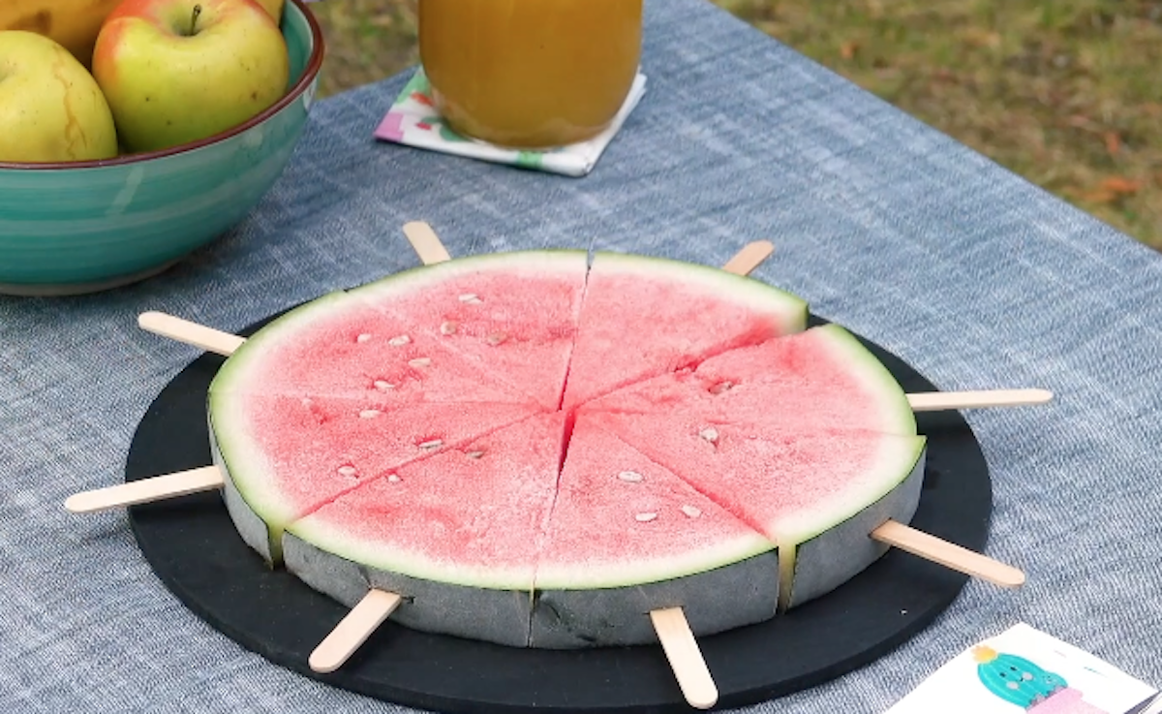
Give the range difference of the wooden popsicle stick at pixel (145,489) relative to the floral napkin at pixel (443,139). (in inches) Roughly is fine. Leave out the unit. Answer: -10
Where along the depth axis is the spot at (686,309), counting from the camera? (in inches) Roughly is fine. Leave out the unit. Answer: 34
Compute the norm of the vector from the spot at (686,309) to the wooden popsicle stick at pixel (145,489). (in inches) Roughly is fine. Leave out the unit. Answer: 8
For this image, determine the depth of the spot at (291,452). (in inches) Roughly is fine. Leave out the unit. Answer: 31
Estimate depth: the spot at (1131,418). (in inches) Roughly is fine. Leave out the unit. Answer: 34
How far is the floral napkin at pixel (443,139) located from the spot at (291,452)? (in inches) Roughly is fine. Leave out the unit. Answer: 12
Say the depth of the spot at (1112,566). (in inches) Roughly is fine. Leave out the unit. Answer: 31
